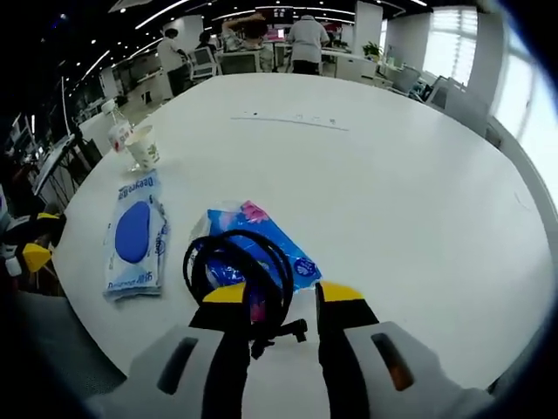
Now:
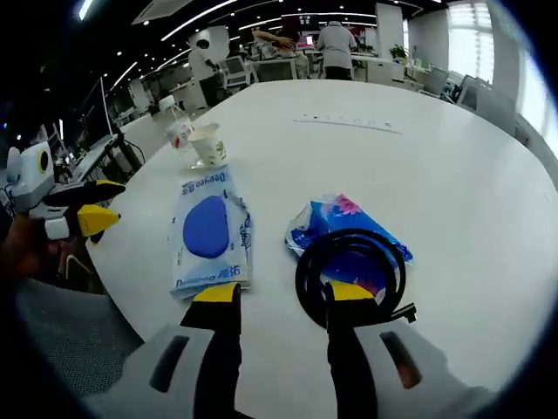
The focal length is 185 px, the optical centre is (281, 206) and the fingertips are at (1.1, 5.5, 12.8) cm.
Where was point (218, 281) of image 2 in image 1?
[135, 285]
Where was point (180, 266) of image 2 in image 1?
[111, 270]
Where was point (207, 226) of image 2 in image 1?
[133, 232]
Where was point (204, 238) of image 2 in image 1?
[130, 244]
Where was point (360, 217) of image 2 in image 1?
[267, 226]
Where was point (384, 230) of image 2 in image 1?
[292, 241]
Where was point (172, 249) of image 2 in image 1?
[106, 253]
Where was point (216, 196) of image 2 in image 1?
[143, 202]
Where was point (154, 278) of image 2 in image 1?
[93, 280]
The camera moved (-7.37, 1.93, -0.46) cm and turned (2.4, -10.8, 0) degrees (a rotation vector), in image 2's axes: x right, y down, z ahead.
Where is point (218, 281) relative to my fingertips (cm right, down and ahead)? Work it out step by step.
Same point in image 1: (135, 285)
Lens distortion: too large to triangulate
Depth ≈ 18.6 cm
Right of the camera ≈ -7.0 cm
Down from the camera ≈ 8.3 cm
Offset = (right, down, depth) - fingertips = (-7.0, 8.3, 18.6) - (1.1, 5.5, 12.8) = (-8.1, 2.8, 5.8) cm
Would the fingertips close on that exact spot? no
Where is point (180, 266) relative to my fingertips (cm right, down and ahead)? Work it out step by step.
Same point in image 1: (111, 270)
Lens distortion: too large to triangulate
Depth ≈ 21.5 cm
Right of the camera ≈ -13.8 cm
Down from the camera ≈ 8.1 cm
Offset = (right, down, depth) - fingertips = (-13.8, 8.1, 21.5) - (1.1, 5.5, 12.8) = (-14.9, 2.6, 8.7) cm
Would the fingertips close on that exact spot? no
